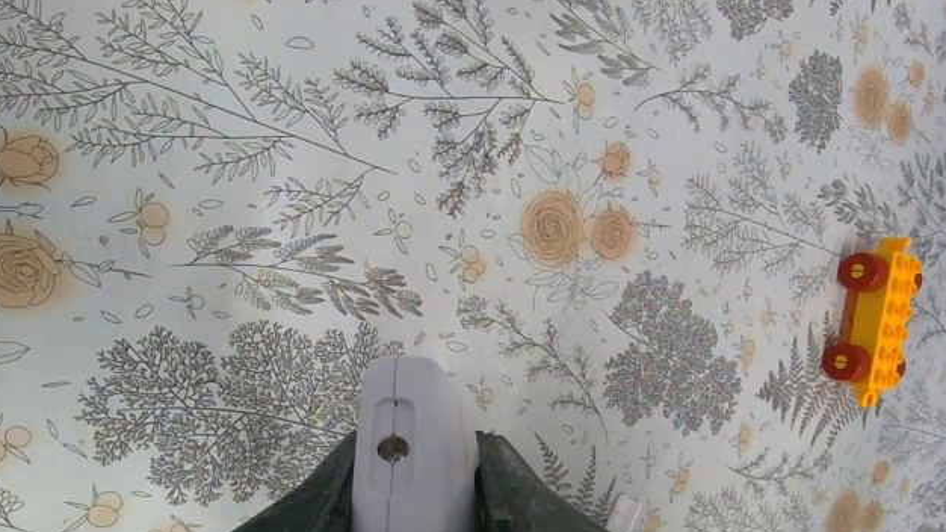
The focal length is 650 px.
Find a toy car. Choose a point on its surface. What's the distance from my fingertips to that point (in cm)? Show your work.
Where the fingertips would meet: pixel (431, 447), depth ≈ 14.9 cm
Toy car: pixel (880, 275), depth ≈ 44.0 cm
Forward = object depth - fingertip depth = 44.0 - 14.9 = 29.1 cm
Right of the fingertips ≈ 30.2 cm
Down from the fingertips ≈ -8.0 cm
Straight-line distance = √(forward² + right² + down²) = √(29.1² + 30.2² + (-8.0)²) = 42.7 cm
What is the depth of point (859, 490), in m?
0.515
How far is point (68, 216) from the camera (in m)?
0.237
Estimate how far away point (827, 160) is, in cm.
43.5
